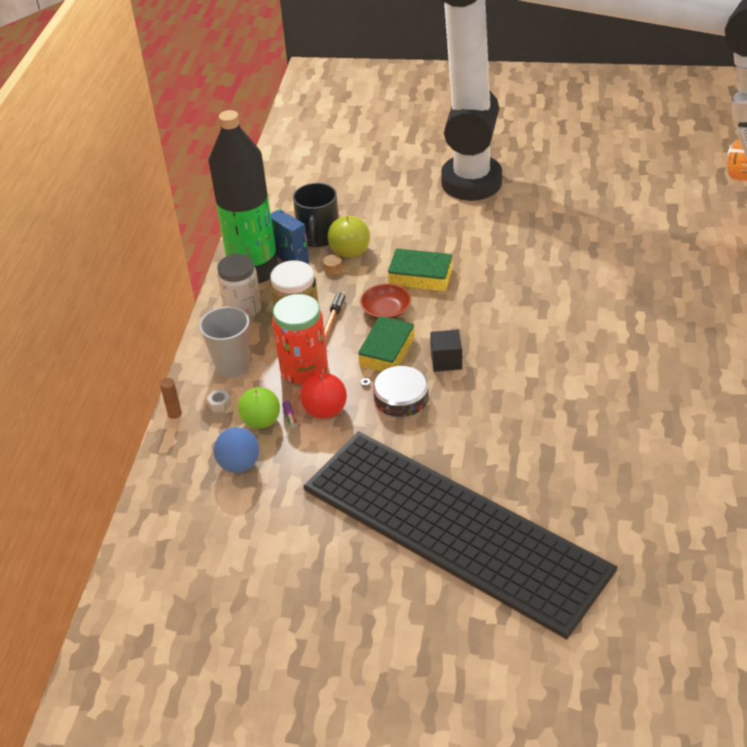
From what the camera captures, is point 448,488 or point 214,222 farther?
point 214,222

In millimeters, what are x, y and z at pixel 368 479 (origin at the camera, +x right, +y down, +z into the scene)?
(-7, 151, 1627)

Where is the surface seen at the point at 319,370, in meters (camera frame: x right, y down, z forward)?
(-0.085, -0.004, 1.785)

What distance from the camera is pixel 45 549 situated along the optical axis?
2.271 m

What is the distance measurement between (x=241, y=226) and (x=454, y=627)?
2.592 ft

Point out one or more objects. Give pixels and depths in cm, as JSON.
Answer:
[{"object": "jar", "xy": [299, 338], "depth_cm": 172.3}, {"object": "bottle", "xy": [242, 196], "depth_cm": 185.8}]

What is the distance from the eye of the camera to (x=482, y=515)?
5.145 feet

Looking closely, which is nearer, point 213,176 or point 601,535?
point 601,535

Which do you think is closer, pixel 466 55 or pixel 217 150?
pixel 217 150

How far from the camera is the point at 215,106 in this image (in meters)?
3.953

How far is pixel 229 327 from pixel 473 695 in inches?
28.62

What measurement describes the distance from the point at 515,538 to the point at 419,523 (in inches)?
5.28

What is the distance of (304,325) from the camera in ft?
5.617

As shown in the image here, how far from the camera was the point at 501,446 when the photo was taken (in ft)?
5.517

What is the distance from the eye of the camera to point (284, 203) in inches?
84.85

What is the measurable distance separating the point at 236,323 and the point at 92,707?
652 mm

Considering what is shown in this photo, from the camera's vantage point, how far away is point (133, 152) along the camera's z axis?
2618 millimetres

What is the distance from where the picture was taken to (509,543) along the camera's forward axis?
1.532 m
